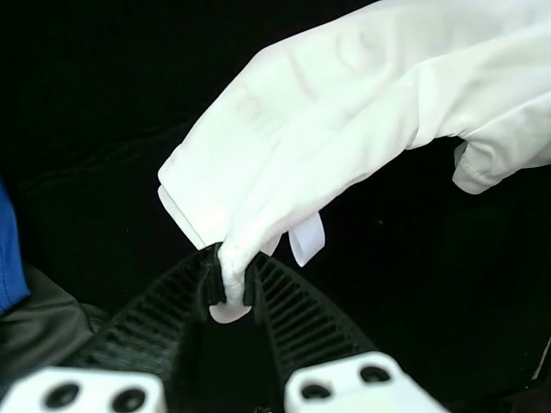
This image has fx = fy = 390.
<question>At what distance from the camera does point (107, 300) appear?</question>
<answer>approx. 252 mm</answer>
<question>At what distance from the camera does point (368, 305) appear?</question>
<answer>approx. 253 mm</answer>
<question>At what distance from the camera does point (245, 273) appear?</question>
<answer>approx. 130 mm</answer>
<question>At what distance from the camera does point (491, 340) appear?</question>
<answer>approx. 251 mm</answer>
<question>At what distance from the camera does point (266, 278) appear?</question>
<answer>approx. 117 mm</answer>
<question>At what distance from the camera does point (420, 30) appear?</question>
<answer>approx. 177 mm</answer>
